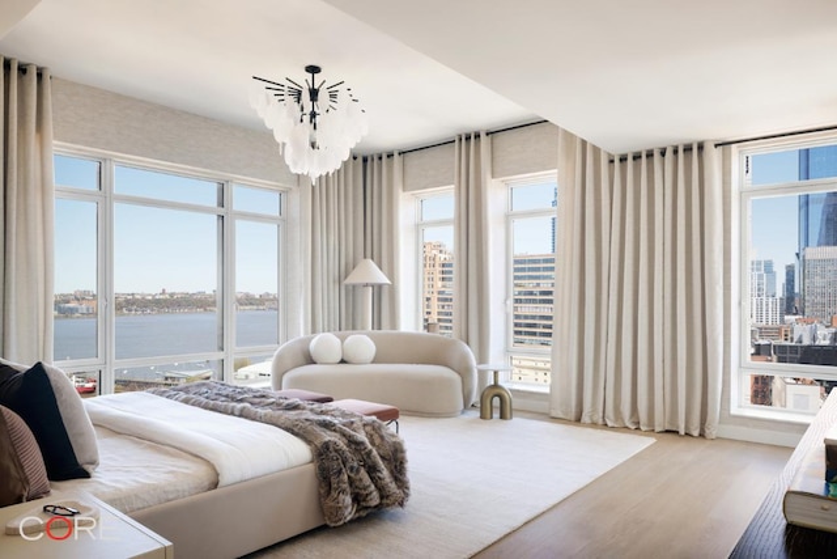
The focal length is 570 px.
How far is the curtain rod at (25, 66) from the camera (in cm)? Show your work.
Endpoints: (3, 64), (41, 74)
Physical size ≈ 29.8 cm
Size in the image = √((41 − 3)² + (74 − 64)²) = 39 px
Depth = focal length × physical size ÷ size in the image = 570 × 29.8 ÷ 39 = 435.5 cm
